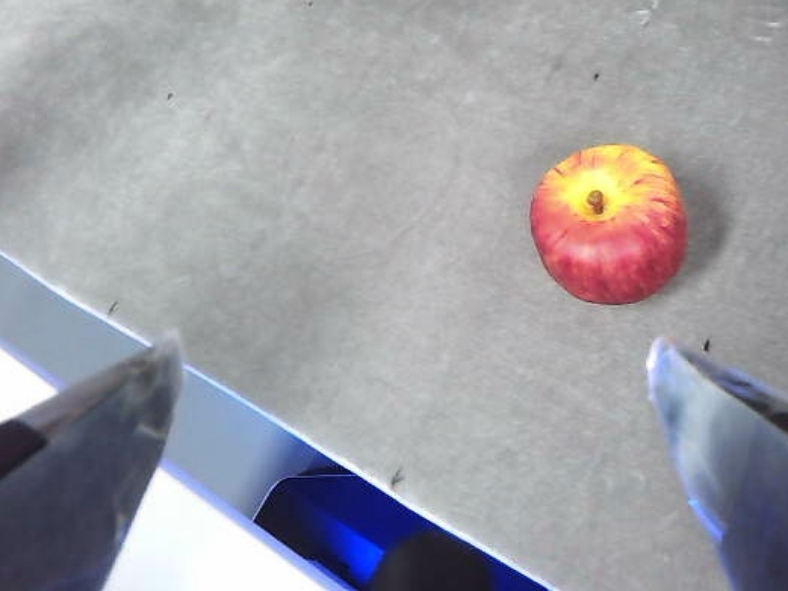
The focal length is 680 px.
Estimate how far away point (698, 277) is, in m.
0.34
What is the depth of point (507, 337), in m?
0.36
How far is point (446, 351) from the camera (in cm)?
36.2
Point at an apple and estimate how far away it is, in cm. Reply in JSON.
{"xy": [610, 221], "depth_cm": 29.6}
